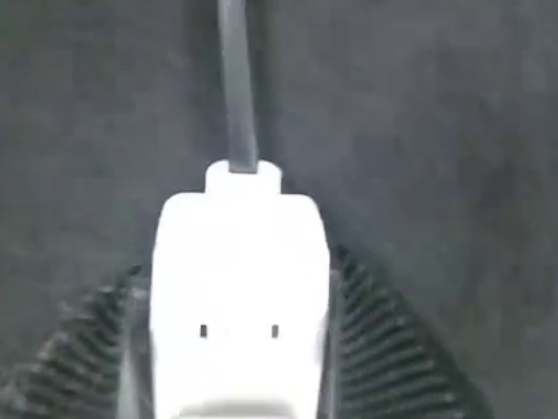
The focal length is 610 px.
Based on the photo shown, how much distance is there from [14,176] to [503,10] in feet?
0.285

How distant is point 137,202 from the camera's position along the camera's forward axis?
10.8cm

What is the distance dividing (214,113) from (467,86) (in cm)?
4.4

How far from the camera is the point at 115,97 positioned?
99 millimetres

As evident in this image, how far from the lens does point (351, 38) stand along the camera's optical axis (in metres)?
0.099

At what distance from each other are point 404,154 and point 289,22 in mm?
32

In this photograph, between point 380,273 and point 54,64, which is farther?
point 380,273

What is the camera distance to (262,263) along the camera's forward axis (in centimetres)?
10.3

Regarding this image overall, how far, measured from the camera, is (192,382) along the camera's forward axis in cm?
10.4

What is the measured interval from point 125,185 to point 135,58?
2.3 centimetres

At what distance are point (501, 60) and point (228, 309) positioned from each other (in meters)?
0.062

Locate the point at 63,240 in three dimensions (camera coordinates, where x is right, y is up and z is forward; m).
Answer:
(-0.039, -0.006, 0.110)

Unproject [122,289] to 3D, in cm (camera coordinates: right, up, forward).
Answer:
(-2.9, -1.5, 11.0)

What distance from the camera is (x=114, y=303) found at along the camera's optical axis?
107mm

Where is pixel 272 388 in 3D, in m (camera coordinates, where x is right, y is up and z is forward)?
(-0.001, -0.031, 0.105)

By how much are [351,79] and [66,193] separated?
0.053 metres

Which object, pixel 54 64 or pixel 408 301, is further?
pixel 408 301

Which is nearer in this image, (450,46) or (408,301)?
(450,46)

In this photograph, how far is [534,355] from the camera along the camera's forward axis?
13.5 centimetres

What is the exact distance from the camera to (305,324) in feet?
0.341

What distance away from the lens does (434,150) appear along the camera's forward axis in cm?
11.0
